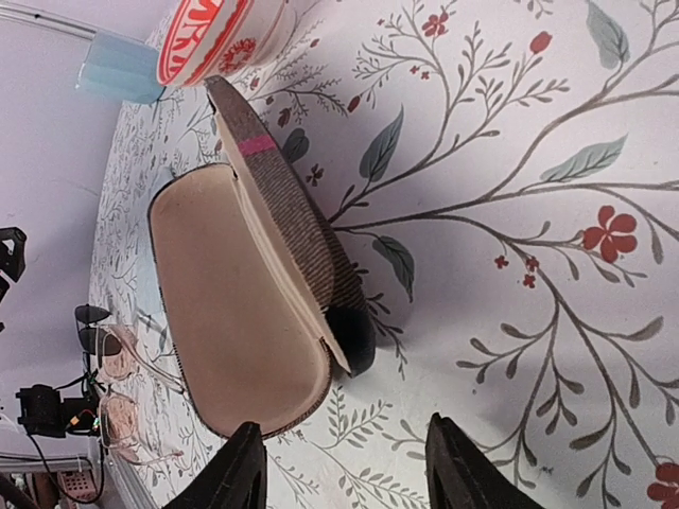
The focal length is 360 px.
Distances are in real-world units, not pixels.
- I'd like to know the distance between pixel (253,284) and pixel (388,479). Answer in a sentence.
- My estimate is 0.101 meters.
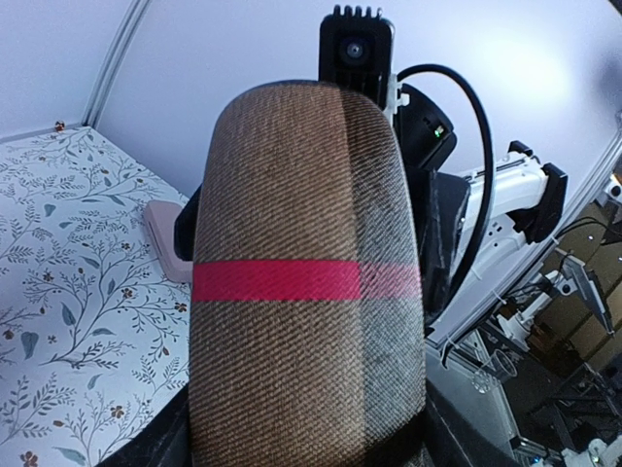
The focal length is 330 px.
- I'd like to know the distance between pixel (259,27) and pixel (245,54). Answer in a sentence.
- My estimate is 0.061 meters.
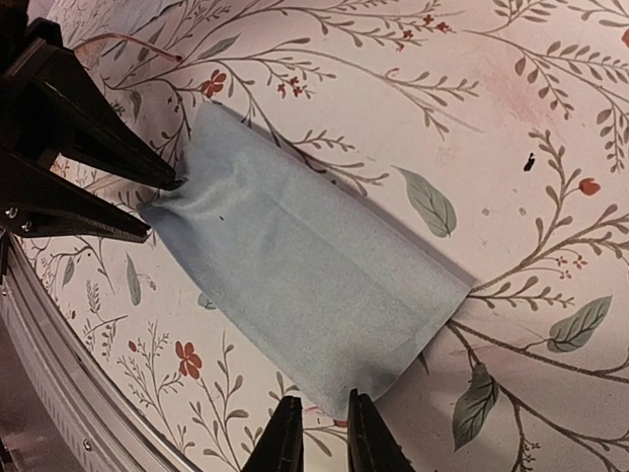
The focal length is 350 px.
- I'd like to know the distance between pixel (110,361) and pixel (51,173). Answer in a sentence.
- My estimate is 0.132 meters.
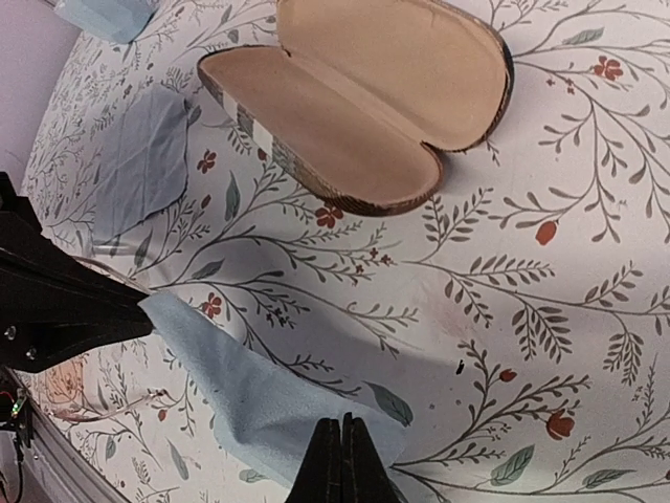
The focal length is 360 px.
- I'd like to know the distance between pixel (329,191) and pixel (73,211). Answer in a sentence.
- My estimate is 0.350 meters.
